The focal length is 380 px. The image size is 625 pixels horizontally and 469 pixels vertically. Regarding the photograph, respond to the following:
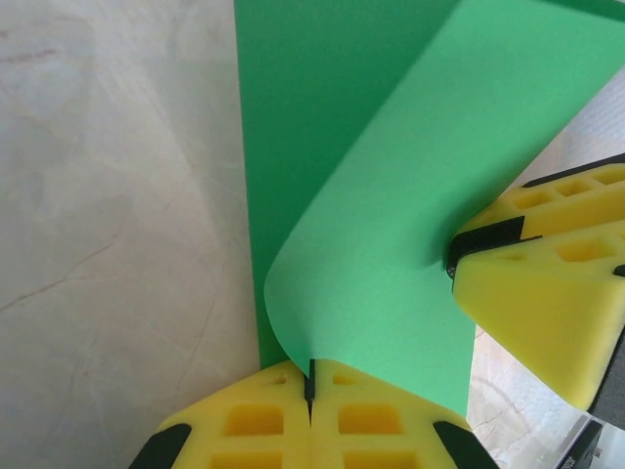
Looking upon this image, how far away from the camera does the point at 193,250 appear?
6.7 centimetres

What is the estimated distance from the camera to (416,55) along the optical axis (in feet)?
0.262

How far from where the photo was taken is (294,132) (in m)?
0.070

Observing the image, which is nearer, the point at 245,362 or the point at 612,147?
the point at 245,362

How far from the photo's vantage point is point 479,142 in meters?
0.105

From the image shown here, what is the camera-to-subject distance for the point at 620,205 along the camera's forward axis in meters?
0.107

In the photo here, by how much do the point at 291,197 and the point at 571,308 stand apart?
0.210ft

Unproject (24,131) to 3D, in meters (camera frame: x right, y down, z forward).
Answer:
(-0.036, -0.013, 0.048)

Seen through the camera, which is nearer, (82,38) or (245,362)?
(82,38)

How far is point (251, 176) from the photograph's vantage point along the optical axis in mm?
70

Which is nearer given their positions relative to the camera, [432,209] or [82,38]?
[82,38]

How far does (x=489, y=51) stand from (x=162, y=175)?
0.081m

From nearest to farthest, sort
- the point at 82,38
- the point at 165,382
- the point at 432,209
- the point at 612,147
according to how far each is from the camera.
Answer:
the point at 82,38 → the point at 165,382 → the point at 432,209 → the point at 612,147

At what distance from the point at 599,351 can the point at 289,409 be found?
66 millimetres

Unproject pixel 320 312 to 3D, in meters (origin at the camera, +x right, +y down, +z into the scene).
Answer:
(0.003, 0.018, 0.090)

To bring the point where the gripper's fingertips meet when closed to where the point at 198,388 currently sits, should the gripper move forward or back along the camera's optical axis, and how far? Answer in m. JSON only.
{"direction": "back", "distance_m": 0.017}

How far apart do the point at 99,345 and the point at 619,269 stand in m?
0.098

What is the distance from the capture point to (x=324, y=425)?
6.1cm

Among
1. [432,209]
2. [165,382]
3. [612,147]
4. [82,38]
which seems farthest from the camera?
[612,147]

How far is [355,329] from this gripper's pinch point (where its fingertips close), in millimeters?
18

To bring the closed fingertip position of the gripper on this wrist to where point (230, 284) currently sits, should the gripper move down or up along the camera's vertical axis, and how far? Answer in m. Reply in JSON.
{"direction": "up", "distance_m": 0.026}

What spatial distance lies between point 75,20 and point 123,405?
2.36 inches

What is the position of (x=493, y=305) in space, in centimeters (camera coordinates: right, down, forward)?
(4.7, 1.8, 9.7)

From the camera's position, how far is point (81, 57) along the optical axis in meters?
0.049

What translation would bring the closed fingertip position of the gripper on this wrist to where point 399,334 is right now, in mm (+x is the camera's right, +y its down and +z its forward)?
(27, -6, 22)

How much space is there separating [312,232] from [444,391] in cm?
10.5

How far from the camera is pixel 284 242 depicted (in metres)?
0.077
